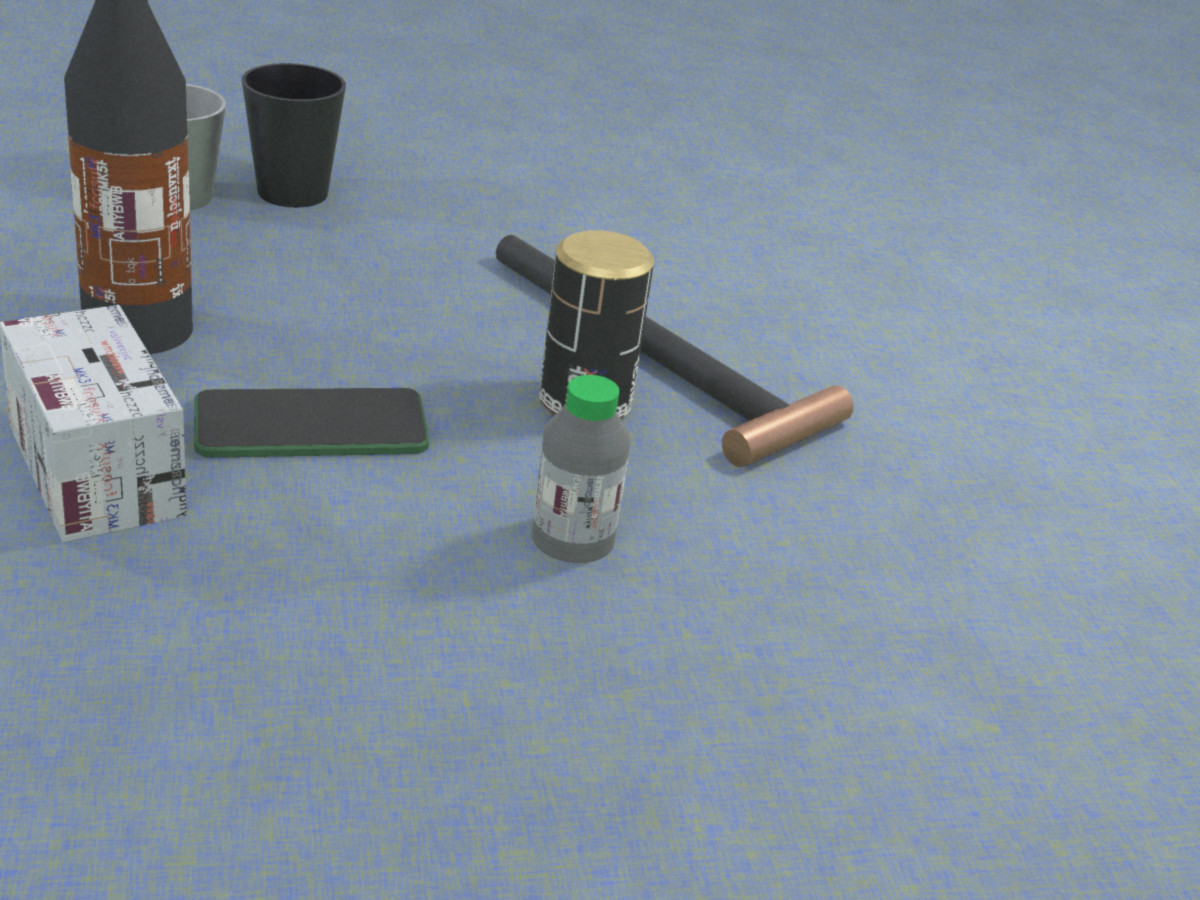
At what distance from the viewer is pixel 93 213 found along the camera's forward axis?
1014mm

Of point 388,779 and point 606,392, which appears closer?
point 388,779

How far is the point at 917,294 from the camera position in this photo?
130.1 centimetres

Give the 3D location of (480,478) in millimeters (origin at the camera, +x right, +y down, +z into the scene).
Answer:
(-78, 19, 997)

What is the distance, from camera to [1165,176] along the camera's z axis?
160.5 cm

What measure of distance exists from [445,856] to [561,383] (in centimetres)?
39.9

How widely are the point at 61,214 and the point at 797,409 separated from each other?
615 millimetres

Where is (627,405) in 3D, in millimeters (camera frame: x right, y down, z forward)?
(19, -31, 1069)

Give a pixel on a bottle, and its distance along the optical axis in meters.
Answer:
[581, 474], 0.898 meters

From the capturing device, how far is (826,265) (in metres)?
1.326

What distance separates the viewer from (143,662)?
817 mm

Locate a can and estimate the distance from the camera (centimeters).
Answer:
[596, 314], 101.1 centimeters

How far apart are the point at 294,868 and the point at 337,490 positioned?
0.304 m

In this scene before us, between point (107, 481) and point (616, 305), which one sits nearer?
point (107, 481)

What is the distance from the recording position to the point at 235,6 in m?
1.694

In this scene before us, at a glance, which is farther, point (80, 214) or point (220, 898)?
point (80, 214)

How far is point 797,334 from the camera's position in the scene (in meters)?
1.215

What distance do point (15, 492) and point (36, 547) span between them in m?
0.058

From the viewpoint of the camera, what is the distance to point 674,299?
4.065ft
